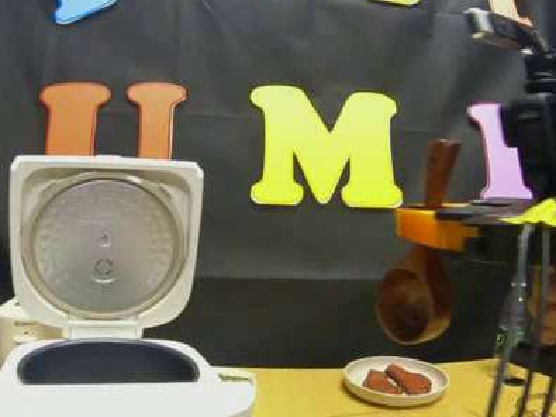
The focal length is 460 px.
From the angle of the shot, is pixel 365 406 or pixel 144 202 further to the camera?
pixel 365 406

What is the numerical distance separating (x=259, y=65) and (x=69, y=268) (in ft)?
2.384

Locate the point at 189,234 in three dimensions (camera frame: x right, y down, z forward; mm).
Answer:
(-108, 36, 540)

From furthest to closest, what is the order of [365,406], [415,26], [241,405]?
[415,26]
[365,406]
[241,405]

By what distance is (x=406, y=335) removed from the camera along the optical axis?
1.375 feet

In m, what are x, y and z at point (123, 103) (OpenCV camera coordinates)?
(-0.337, -0.274, 0.941)

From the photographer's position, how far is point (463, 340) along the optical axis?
1043 millimetres

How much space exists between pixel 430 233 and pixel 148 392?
0.254m

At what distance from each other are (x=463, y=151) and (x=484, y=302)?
42.6cm

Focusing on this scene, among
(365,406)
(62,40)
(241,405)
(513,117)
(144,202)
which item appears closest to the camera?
(513,117)

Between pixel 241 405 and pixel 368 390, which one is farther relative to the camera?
pixel 368 390

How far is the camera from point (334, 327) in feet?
3.225

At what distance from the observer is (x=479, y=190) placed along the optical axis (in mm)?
1060

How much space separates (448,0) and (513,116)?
1.090 metres

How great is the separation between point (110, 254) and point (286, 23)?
80.9cm

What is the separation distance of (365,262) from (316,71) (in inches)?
20.22

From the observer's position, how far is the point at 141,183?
0.506 m

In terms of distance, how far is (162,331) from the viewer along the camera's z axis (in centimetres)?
91.9

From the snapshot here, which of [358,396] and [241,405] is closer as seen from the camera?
[241,405]

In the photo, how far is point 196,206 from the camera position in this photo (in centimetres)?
53.7

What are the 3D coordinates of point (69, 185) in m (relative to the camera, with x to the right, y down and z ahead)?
(-0.235, -0.032, 0.470)

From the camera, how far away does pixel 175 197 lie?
526 millimetres

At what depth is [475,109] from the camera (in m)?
1.076
